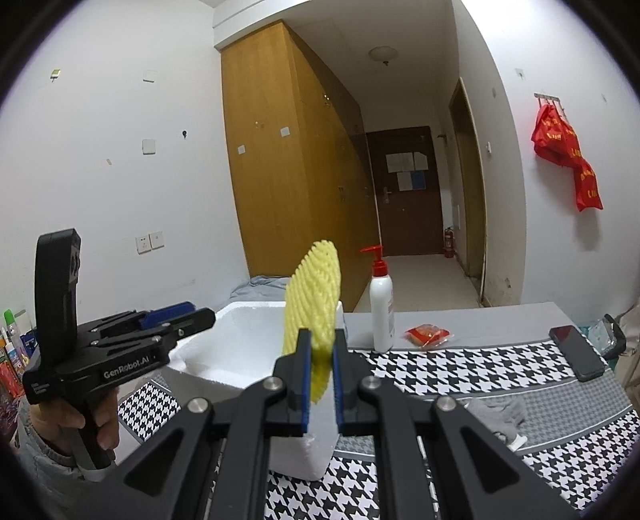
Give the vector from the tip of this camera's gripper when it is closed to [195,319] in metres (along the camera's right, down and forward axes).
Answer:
(-0.100, 0.001, 0.045)

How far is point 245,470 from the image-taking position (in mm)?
40

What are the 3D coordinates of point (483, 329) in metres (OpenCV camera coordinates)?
(0.346, 0.120, 0.427)

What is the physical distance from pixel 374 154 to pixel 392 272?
1882 mm

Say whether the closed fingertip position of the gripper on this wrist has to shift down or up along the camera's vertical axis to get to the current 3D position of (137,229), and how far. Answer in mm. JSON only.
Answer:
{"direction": "up", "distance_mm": 251}

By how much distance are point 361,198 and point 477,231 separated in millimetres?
1407

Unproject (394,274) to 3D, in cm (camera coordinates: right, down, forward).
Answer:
(94.1, 2.7, 304.3)

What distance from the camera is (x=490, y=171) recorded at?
1381 millimetres

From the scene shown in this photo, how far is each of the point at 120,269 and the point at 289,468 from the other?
115.2cm

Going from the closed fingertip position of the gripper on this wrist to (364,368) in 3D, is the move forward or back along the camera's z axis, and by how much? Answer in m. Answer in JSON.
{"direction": "back", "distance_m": 0.044}

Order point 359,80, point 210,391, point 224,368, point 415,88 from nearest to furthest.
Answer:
1. point 210,391
2. point 224,368
3. point 359,80
4. point 415,88

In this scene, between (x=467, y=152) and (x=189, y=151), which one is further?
(x=467, y=152)

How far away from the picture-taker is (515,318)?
420 mm

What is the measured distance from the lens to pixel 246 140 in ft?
4.844

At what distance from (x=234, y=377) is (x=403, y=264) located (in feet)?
11.413

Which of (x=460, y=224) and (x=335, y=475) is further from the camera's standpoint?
(x=460, y=224)

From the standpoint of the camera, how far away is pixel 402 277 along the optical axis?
2926 mm

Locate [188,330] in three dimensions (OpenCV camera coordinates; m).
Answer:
(-0.102, 0.045, 0.166)

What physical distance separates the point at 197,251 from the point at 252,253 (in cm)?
47.3

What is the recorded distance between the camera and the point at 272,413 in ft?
0.215

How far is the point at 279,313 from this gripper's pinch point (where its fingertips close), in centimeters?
21.0

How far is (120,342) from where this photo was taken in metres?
0.121

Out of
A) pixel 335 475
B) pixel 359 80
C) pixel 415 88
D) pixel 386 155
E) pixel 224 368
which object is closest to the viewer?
pixel 335 475

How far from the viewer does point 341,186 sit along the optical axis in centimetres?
210.9

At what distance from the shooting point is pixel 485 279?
1836mm

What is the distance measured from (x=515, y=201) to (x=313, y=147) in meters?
1.355

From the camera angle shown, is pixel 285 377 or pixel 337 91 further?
pixel 337 91
